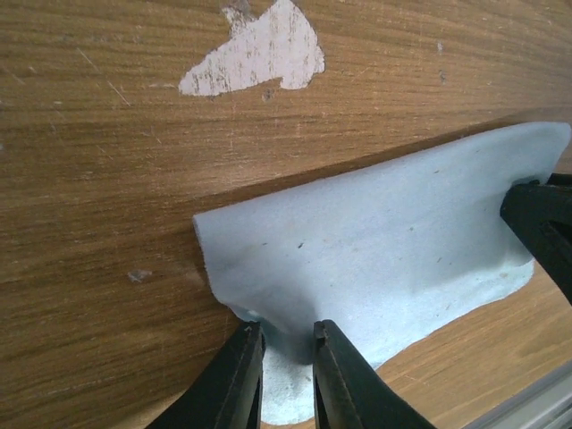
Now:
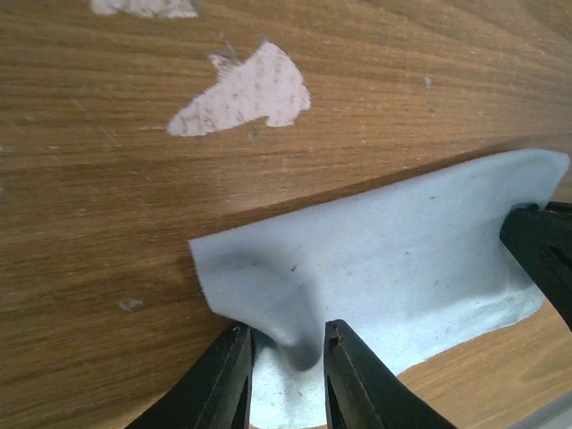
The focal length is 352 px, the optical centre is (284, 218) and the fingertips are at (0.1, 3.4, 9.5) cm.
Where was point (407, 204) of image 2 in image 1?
[413, 178]
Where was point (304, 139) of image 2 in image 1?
[317, 104]
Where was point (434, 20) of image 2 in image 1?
out of view
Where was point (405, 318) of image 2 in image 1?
[408, 296]
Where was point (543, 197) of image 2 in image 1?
[546, 171]
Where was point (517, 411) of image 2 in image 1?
[512, 385]
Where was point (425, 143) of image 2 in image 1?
[436, 112]
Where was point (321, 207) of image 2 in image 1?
[329, 181]
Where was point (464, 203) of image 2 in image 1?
[467, 178]
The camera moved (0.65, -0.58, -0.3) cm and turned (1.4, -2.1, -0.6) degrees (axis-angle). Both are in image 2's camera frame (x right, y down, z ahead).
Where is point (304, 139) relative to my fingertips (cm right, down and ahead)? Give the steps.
Match in image 1: (317, 104)
Lens distortion: small
With the camera's turn undone = (317, 104) rotated by (-1.4, 2.1, 0.6) degrees = (331, 113)
Shift in x = 331 − 304 = 27 px
Pixels from centre = 331 − 284 = 47 px
Depth = (focal length × move right − pixels from centre × move ahead) ÷ shift = (352 × 0.65 − 47 × (-0.3)) ÷ 27 = (228.8 − (-14.1)) ÷ 27 = 242.9 ÷ 27 = 9.0 cm
Right of the camera = (x − centre x) × depth ÷ focal length = (304 − 284) × 9.0 ÷ 352 = 0.5 cm
Down from the camera = (y − centre y) × depth ÷ focal length = (139 − 218) × 9.0 ÷ 352 = -2.0 cm
Offset = (right, down, depth) − fingertips = (0.5, -2.0, 9.0) − (0.1, 3.4, 9.5) = (0.4, -5.4, -0.5) cm
Between the fingers? no
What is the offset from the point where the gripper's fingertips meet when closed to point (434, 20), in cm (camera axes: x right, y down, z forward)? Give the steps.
Match in image 1: out of view, so can't triangulate
Estimated depth ≈ 9.5 cm
Right of the camera = (x − centre x) × depth ÷ focal length = (434 − 284) × 9.5 ÷ 352 = 4.0 cm
Down from the camera = (y − centre y) × depth ÷ focal length = (20 − 218) × 9.5 ÷ 352 = -5.3 cm
Offset = (right, down, depth) − fingertips = (4.0, -5.3, 9.5) − (0.1, 3.4, 9.5) = (3.9, -8.7, 0.0) cm
Between the fingers? no
